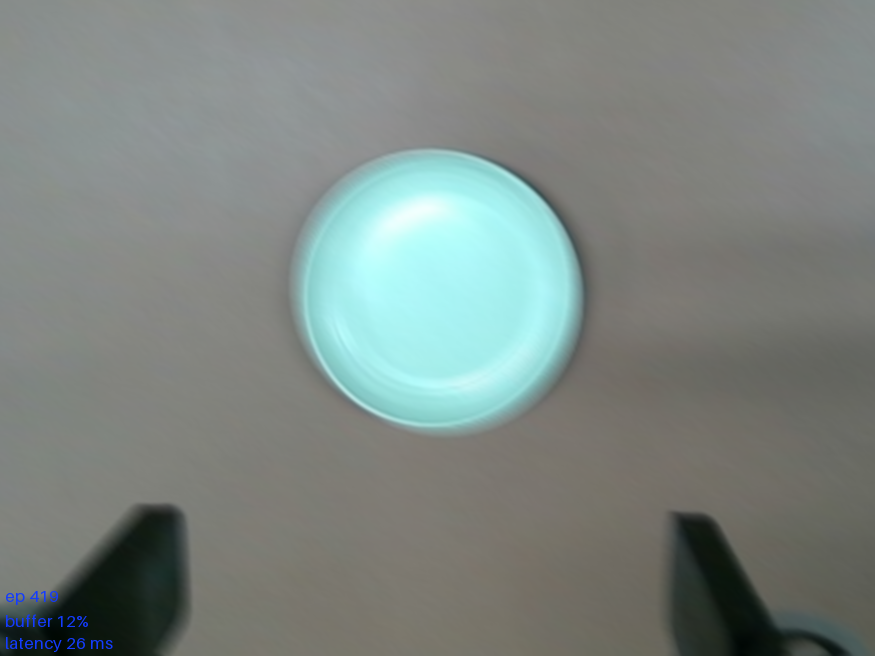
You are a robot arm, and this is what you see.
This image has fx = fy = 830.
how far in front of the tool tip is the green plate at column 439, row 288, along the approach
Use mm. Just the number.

442

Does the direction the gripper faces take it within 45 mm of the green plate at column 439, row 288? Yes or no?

yes

